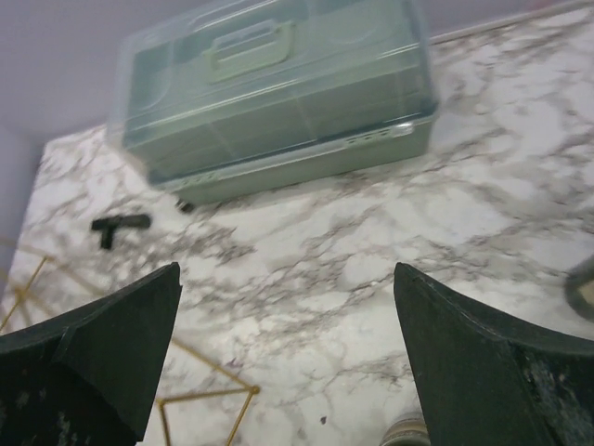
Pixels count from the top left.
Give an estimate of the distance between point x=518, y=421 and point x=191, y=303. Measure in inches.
22.0 in.
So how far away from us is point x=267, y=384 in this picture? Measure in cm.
49.6 cm.
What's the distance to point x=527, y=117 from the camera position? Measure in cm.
51.2 cm.
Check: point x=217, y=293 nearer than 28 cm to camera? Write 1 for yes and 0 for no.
0
